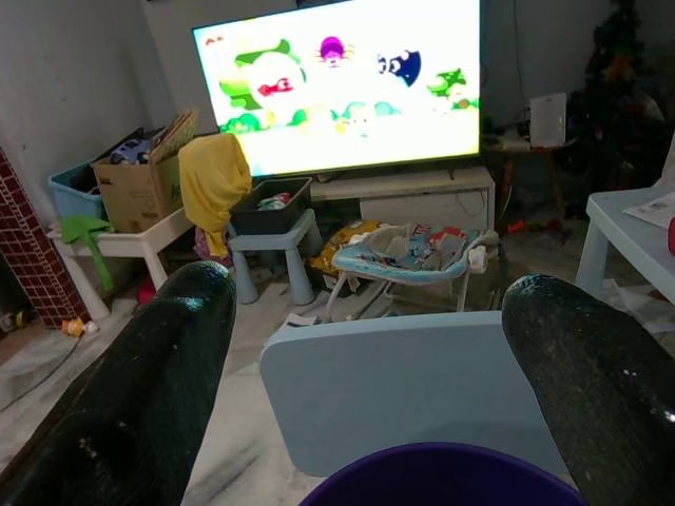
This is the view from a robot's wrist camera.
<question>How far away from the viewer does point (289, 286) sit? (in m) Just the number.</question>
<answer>1.75</answer>
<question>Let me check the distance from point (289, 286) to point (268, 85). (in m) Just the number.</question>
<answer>0.84</answer>
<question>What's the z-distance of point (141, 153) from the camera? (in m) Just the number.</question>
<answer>1.53</answer>
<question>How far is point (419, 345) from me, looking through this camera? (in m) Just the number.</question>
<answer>0.44</answer>
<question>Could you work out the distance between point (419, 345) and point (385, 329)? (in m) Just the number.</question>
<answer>0.04</answer>
